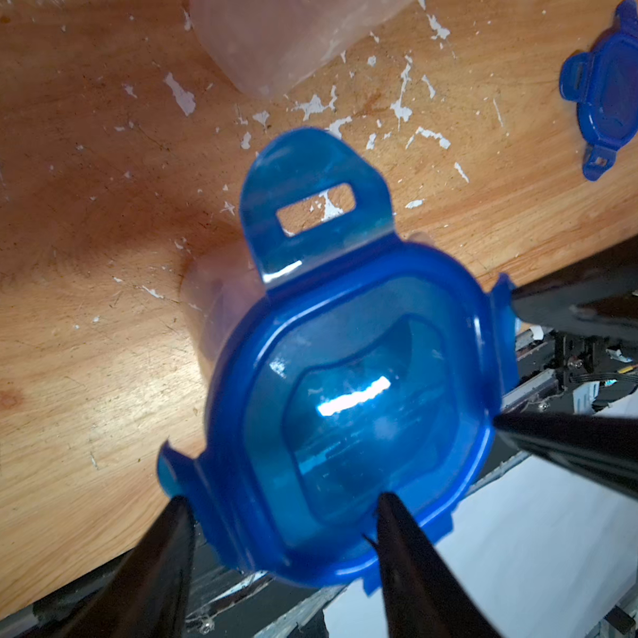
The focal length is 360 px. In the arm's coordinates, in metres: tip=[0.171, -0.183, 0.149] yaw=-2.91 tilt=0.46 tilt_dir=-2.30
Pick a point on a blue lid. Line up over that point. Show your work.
Blue lid: pixel (606, 76)
Where the gripper would land: (200, 353)
Error right in the picture ≈ 0.333 m
Error up in the picture ≈ 0.180 m
Picture right, in the arm's axes = (cos(yaw), sin(yaw)) = (cos(-2.91), sin(-2.91)) = (-0.973, -0.230)
Picture up, in the arm's axes = (-sin(yaw), cos(yaw)) = (0.230, -0.973)
Move = error right * picture right + error up * picture up = 0.333 * (-0.973, -0.230) + 0.180 * (0.230, -0.973) = (-0.283, -0.252) m
Target = tip + move = (0.171, -0.183) + (-0.283, -0.252) = (-0.112, -0.435) m
Distance to move = sqrt((-0.283)^2 + (-0.252)^2) = 0.379 m
Already lined up (within 0.02 m)? 0.379 >= 0.02, so no
